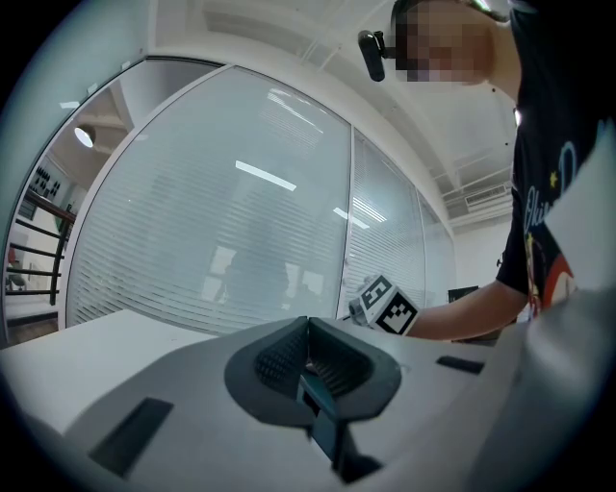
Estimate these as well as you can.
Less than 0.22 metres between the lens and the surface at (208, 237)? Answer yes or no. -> No.
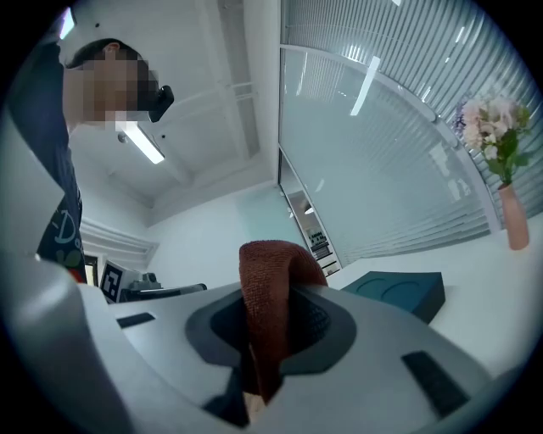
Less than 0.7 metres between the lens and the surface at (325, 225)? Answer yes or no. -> No.
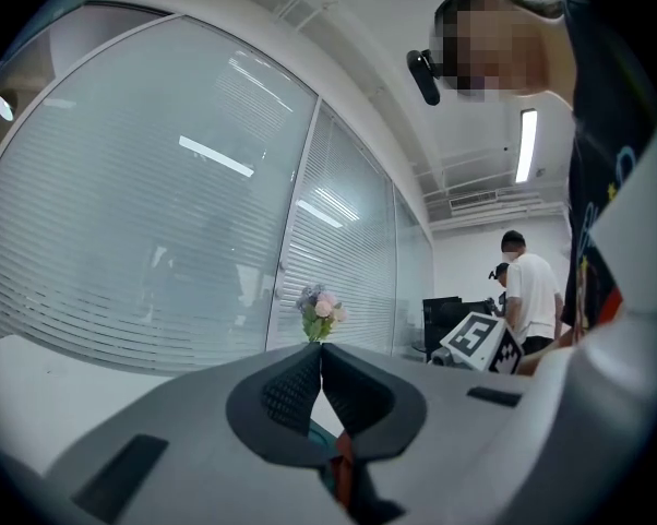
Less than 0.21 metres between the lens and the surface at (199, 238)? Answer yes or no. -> No.
